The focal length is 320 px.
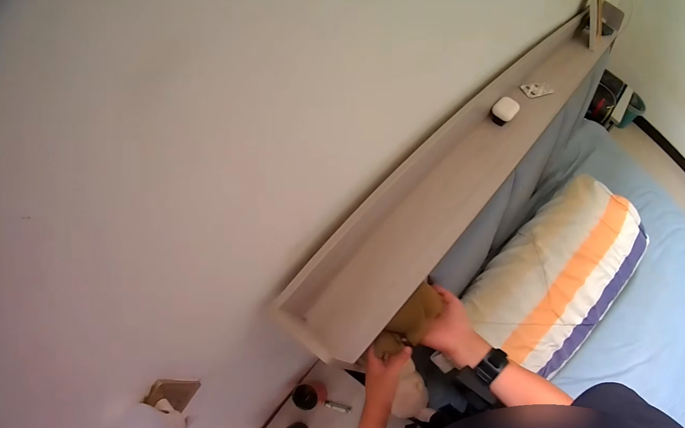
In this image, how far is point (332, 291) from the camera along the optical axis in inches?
19.13

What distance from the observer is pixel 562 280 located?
0.710m

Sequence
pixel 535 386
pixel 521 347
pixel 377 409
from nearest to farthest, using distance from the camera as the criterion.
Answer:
pixel 535 386
pixel 377 409
pixel 521 347

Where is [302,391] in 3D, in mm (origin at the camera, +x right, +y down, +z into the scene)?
(-129, 491, 811)

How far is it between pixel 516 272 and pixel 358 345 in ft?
1.680

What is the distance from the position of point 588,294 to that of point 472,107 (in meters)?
0.614

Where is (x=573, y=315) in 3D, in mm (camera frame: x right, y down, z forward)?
(623, 256, 680)

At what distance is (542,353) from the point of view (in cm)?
65.4

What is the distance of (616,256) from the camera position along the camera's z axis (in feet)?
2.293

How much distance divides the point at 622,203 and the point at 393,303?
0.867m

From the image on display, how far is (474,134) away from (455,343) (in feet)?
1.262

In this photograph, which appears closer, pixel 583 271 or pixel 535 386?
pixel 535 386

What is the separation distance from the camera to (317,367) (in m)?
0.904

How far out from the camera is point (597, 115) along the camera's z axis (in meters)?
1.156

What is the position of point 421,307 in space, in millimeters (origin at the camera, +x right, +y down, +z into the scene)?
(121, 143, 470)

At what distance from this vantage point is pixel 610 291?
695 mm

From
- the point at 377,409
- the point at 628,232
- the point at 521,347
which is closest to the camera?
the point at 377,409

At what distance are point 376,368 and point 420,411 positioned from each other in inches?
16.55

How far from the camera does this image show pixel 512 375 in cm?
36.8

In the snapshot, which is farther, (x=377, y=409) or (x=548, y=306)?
(x=548, y=306)

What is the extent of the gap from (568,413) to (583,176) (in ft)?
2.949

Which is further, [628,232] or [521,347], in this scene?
[628,232]

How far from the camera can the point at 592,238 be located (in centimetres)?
72.5
